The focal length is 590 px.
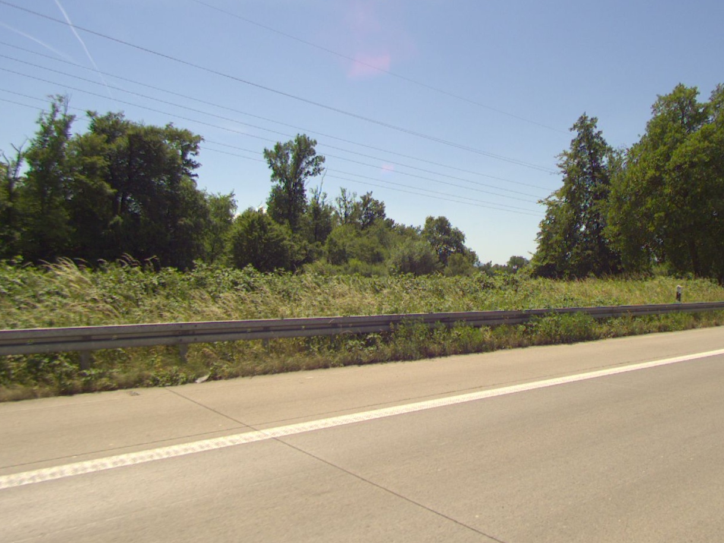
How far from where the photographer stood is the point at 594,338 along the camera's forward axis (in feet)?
44.8

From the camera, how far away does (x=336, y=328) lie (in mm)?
10476

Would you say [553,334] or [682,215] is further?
[682,215]

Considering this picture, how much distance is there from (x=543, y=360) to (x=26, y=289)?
859 cm

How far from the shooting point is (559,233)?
47.8 meters

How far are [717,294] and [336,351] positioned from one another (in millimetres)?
18443

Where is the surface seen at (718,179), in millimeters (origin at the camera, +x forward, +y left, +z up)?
(31103, -19585, 4838)

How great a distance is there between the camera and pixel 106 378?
7.82 metres

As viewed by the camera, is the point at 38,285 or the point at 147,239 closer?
the point at 38,285

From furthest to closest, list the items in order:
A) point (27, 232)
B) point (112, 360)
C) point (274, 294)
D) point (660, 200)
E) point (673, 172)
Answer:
point (27, 232), point (660, 200), point (673, 172), point (274, 294), point (112, 360)

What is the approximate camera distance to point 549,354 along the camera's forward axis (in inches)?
421

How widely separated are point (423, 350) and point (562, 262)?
39724mm

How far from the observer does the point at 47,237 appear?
76371 millimetres

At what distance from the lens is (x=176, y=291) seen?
1195 centimetres

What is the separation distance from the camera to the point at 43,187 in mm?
76677

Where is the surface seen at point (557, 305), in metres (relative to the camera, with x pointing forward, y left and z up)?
(14.31, -4.87, -0.81)

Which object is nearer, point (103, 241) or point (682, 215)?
point (682, 215)

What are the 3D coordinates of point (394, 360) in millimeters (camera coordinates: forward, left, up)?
(10198, -571, -1482)

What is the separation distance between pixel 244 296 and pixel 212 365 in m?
3.99

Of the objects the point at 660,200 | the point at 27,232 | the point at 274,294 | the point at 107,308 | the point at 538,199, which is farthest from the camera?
the point at 27,232

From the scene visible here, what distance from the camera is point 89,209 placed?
8255 centimetres

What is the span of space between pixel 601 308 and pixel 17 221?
76.8 meters

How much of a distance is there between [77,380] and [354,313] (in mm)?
4653
